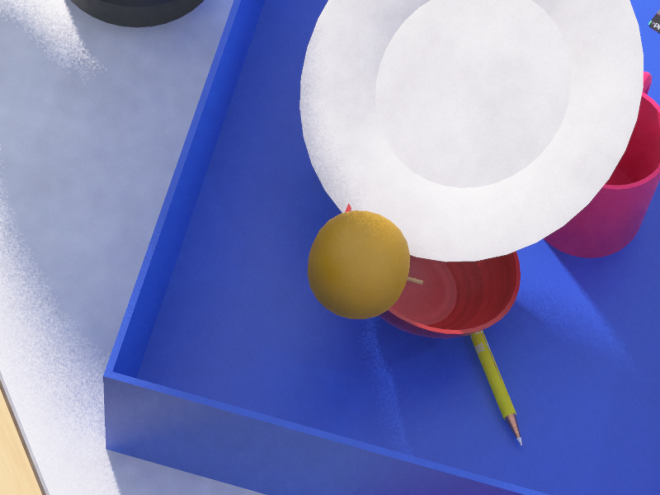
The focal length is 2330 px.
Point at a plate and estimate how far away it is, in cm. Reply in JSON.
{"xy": [470, 115], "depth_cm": 151.8}
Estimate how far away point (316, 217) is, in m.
1.603
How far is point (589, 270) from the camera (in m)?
1.600
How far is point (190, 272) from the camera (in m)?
1.577
